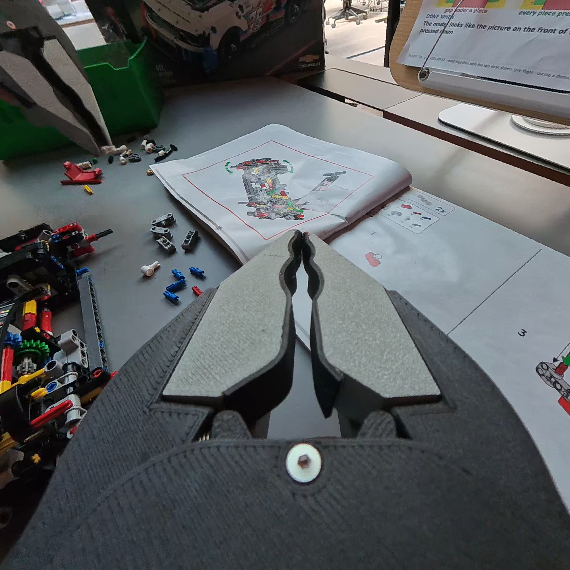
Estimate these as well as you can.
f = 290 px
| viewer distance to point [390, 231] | 24.7 centimeters |
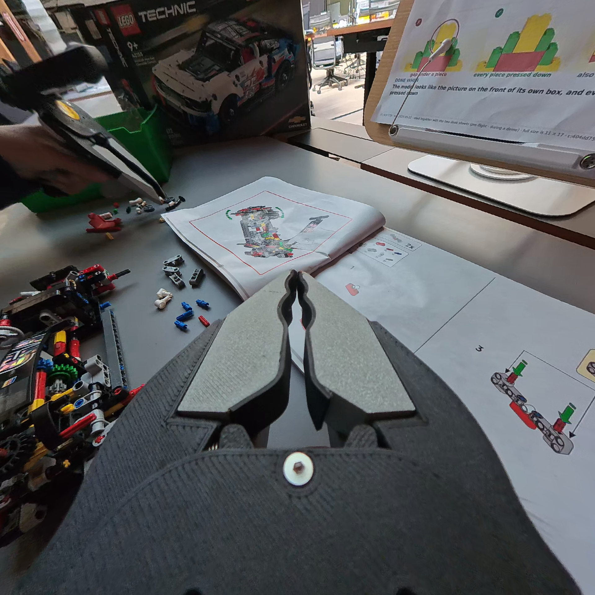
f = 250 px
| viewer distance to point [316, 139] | 57.6 centimeters |
